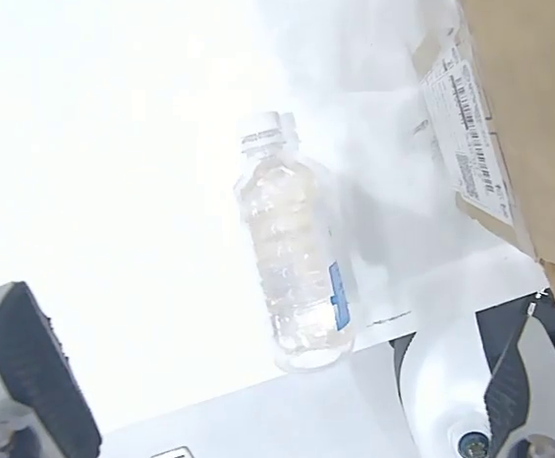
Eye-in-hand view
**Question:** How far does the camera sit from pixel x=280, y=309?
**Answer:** 0.377 metres

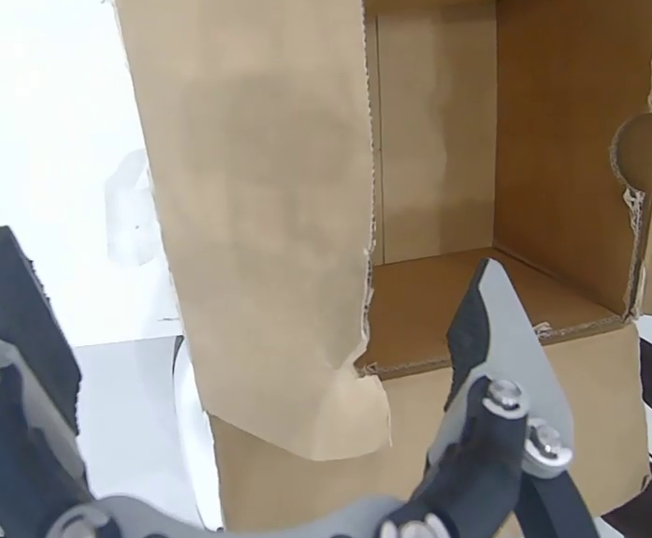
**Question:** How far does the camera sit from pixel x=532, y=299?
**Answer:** 0.369 metres

